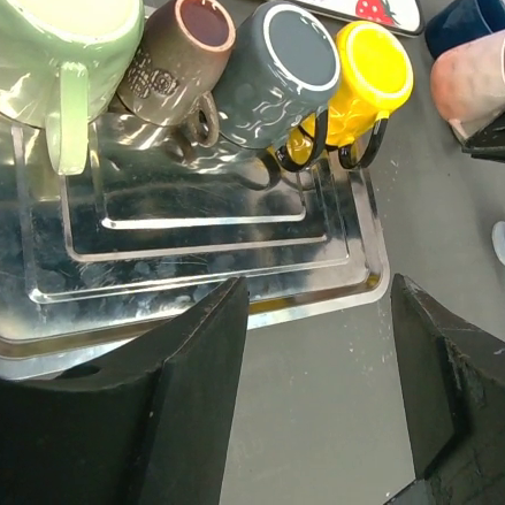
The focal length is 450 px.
| the cream mug at pixel (476, 76) L-R distance from jaws | 6.5 in right |
| the metal tray at pixel (62, 266) L-R distance from jaws | 6.3 in left |
| jaw tips to the metal tray at pixel (62, 266) forward along the approach axis | 3.1 in |
| approach-axis distance from the jaw tips to the cream mug at pixel (476, 76) | 13.6 in |
